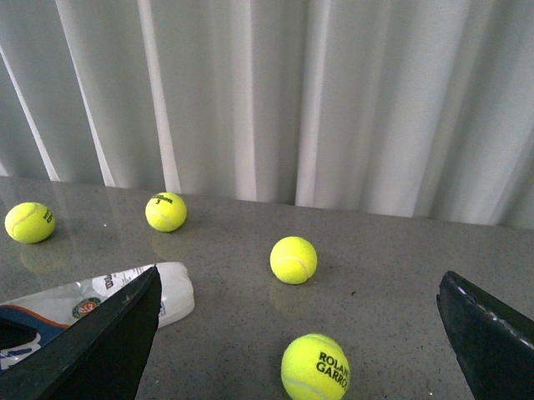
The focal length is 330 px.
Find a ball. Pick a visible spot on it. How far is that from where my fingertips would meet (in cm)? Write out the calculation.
Where the fingertips would meet: at (293, 278), depth ≈ 10.0 cm
Ball: at (315, 370), depth ≈ 31.4 cm
Forward = object depth - fingertip depth = 31.4 - 10.0 = 21.4 cm
Right of the fingertips ≈ 3.8 cm
Down from the fingertips ≈ 13.6 cm
Distance = sqrt(forward^2 + right^2 + down^2) = sqrt(21.4^2 + 3.8^2 + 13.6^2) = 25.6 cm
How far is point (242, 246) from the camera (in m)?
0.564
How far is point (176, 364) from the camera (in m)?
0.372
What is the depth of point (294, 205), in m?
0.712
